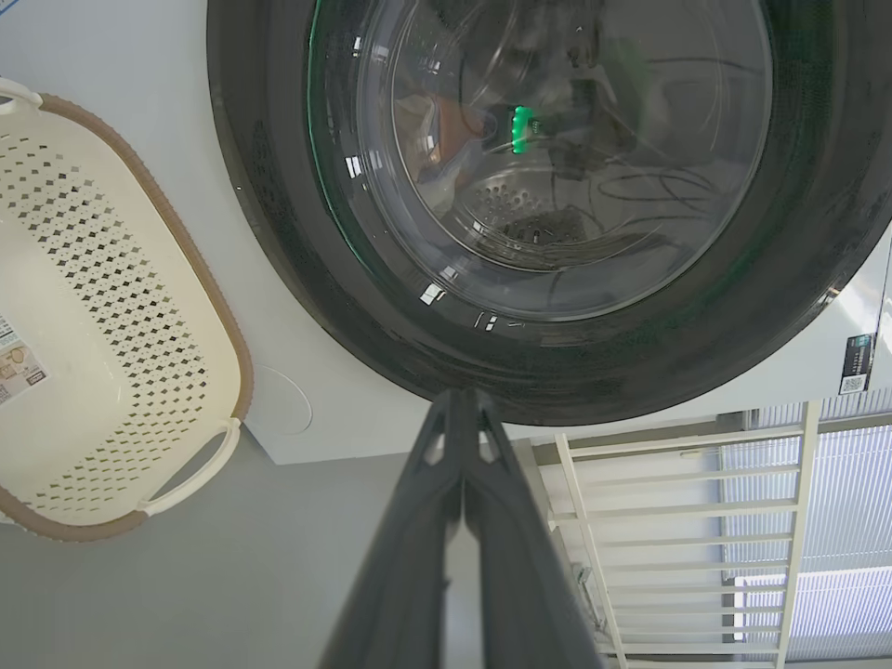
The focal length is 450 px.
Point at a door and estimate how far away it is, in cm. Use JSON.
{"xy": [808, 242], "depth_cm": 27.7}
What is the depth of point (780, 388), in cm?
38.4
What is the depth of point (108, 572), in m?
0.366
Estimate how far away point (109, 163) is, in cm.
33.0
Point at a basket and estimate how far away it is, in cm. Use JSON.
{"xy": [112, 278], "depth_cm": 38.2}
